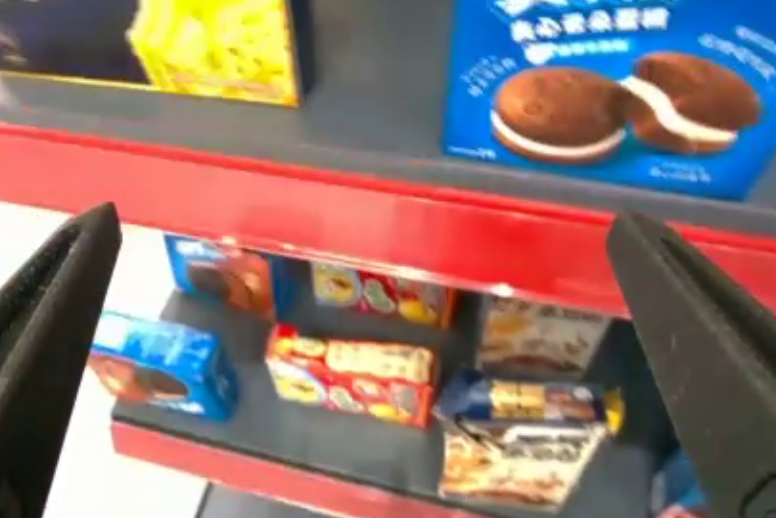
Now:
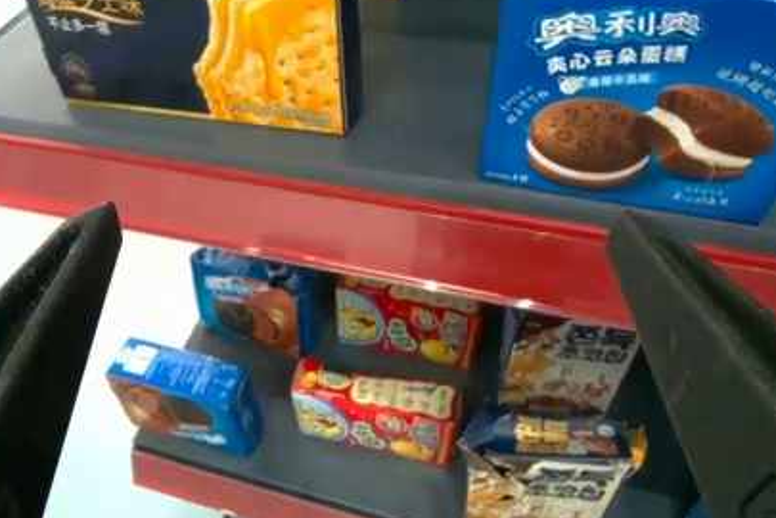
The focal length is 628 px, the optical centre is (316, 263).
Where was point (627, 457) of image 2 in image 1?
[603, 421]
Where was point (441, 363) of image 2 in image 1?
[420, 323]
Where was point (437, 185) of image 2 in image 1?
[397, 163]
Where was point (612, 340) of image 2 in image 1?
hidden
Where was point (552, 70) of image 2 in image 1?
[518, 36]
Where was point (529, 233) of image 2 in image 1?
[505, 214]
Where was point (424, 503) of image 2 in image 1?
[403, 465]
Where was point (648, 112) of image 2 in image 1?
[623, 81]
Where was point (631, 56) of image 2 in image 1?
[604, 21]
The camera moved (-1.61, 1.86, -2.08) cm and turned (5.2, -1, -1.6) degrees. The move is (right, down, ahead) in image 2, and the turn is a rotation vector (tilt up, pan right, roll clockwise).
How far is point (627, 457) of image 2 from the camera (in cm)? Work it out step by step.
Match in image 1: (603, 421)
Lens distortion: small
Without the rotation = (603, 421) rotated by (-5.2, 1, 1.6) degrees = (619, 493)
Shift in y = 493 - 457 = 36 px
Pixels from centre = 493 - 263 = 230 px
Depth = (focal length * move down - pixels from centre * move ahead) / shift = (628 * 1.86 - 230 * (-2.08)) / 36 = (1168.08 - (-478.4)) / 36 = 1646.48 / 36 = 45.7 cm
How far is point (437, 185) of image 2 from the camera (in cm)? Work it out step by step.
Match in image 1: (397, 163)
Lens distortion: small
Without the rotation = (397, 163) rotated by (-5.2, 1, 1.6) degrees = (409, 223)
Shift in y = 223 - 185 = 38 px
Pixels from centre = 223 - 263 = -40 px
Depth = (focal length * move down - pixels from centre * move ahead) / shift = (628 * 1.86 - (-40) * (-2.08)) / 38 = (1168.08 - 83.2) / 38 = 1084.88 / 38 = 28.5 cm
